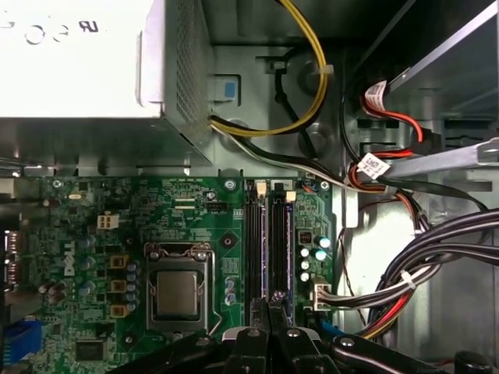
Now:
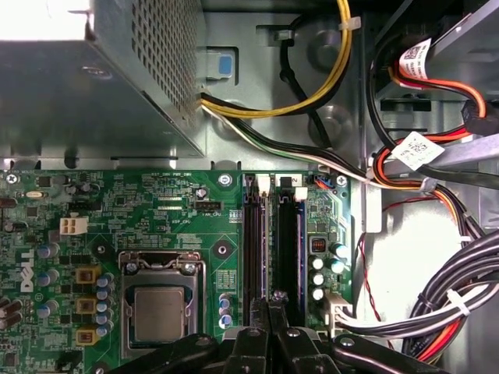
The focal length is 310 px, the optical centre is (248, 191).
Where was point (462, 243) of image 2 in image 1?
[415, 235]
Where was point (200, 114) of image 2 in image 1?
[210, 131]
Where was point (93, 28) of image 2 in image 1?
[164, 110]
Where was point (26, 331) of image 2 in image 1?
[69, 307]
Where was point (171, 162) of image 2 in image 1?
[185, 170]
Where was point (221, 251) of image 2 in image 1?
[227, 242]
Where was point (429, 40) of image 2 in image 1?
[385, 81]
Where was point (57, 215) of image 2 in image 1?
[93, 213]
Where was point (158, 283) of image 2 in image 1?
[176, 268]
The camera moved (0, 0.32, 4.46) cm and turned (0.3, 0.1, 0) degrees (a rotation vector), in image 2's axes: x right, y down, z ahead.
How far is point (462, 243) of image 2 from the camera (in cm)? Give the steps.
Match in image 1: (415, 235)
Lens distortion: small
Corrected for the turn = (415, 235) rotated by (-0.3, -0.1, 0) degrees = (414, 237)
Disparity in x = 414 - 462 = -48 px
Pixels from centre = 414 - 248 = 166 px
Depth = (focal length × move right - pixels from centre × move ahead) / disparity = (310 × 0 - 166 × 4.46) / (-48) = (0 - 740.36) / (-48) = -740.36 / (-48) = 15.4 cm
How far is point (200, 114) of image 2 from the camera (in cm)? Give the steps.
Match in image 1: (210, 131)
Lens distortion: small
Corrected for the turn = (210, 131) rotated by (-0.3, -0.1, 0) degrees = (209, 133)
Disparity in y = 133 - 114 = 19 px
Pixels from centre = 133 - 191 = -58 px
Depth = (focal length × move down - pixels from centre × move ahead) / disparity = (310 × 0.32 - (-58) × 4.46) / 19 = (99.2 - (-258.68)) / 19 = 357.88 / 19 = 18.8 cm
